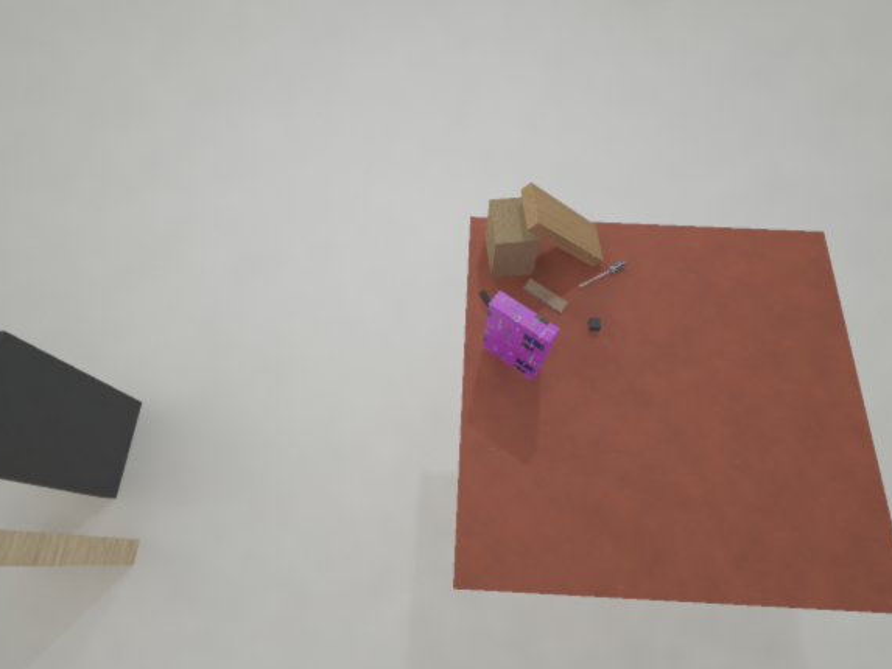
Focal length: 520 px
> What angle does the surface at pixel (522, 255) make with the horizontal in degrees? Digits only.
90
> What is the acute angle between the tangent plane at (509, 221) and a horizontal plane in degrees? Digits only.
0
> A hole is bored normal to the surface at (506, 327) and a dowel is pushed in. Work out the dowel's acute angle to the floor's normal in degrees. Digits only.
90
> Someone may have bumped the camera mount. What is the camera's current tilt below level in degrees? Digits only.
66
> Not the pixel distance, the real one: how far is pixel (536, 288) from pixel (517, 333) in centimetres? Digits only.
25.1
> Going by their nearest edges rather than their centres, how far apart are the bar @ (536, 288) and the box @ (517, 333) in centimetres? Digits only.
13.7
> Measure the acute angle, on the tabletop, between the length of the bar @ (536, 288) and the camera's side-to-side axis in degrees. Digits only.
38
